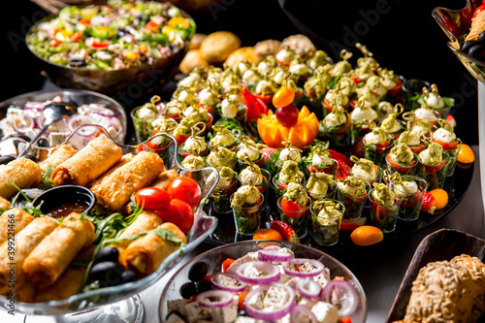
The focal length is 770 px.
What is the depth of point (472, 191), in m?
1.191
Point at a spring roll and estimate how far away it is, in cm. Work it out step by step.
Pixel: (58, 250)
Edge pixels: (29, 280), (87, 219)
Apparent size = √((87 - 29)² + (280 - 219)²) = 84 px
Actual size ≈ 8.9 cm
Depth = focal length × actual size / apparent size = 770 × 8.9 / 84 = 81.6 cm
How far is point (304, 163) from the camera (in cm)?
114.9
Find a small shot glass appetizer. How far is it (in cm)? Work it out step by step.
Pixel: (447, 144)
Edge pixels: (441, 119), (454, 172)
Apparent size = √((454 - 441)² + (172 - 119)²) = 55 px
Actual size ≈ 8.2 cm
Depth = focal length × actual size / apparent size = 770 × 8.2 / 55 = 114.8 cm
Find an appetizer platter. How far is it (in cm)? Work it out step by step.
Pixel: (314, 145)
Edge pixels: (134, 110), (471, 174)
Apparent size = √((471 - 134)² + (174 - 110)²) = 343 px
Actual size ≈ 52.9 cm
Depth = focal length × actual size / apparent size = 770 × 52.9 / 343 = 118.8 cm
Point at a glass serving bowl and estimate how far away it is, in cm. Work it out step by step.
Pixel: (252, 246)
Edge pixels: (178, 270), (351, 272)
Apparent size = √((351 - 178)² + (272 - 270)²) = 173 px
Actual size ≈ 20.4 cm
Depth = focal length × actual size / apparent size = 770 × 20.4 / 173 = 90.8 cm
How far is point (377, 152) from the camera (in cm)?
119.2
